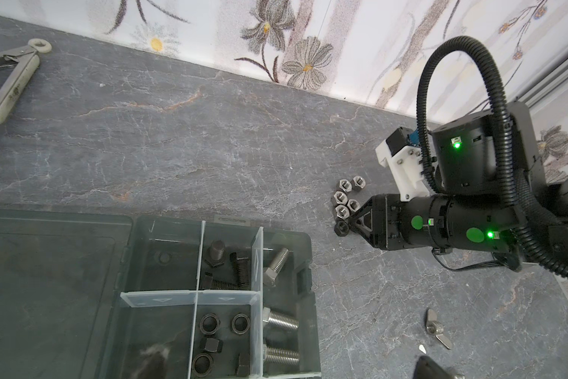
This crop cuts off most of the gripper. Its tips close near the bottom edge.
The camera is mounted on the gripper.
Quick one: fingertip distance to the black nut @ (x=212, y=344)? A rough figure will do. Reply in plain English.
=> I'd put it at 19 cm.
which way to nudge the arm for the silver screw @ (x=277, y=319), left or right
Reply in plain English.
=> Left, that's it.
With 28 cm more along my pointing direction, would I still be short of the silver screw @ (x=277, y=319)? Yes or no?
=> No.
teleop check: sideways distance from claw to the silver nut @ (x=342, y=211)? A rough figure will do. Reply in plain English.
=> My estimate is 9 cm to the right.
How far to go forward till I'm level with the silver nut @ (x=342, y=211)? A rough figure will do. Reply in plain English.
=> Approx. 31 cm.
